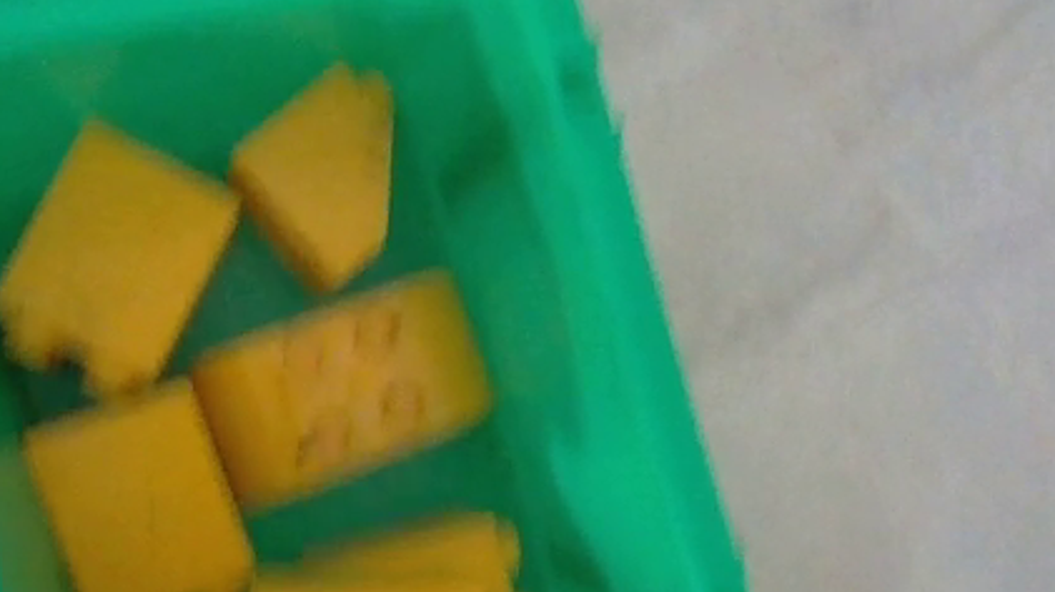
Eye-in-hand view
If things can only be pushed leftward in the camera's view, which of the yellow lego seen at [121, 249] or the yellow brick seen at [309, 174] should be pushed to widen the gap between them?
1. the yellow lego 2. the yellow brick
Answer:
1
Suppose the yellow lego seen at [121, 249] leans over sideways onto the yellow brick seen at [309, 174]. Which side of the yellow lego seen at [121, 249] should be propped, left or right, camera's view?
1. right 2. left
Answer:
1
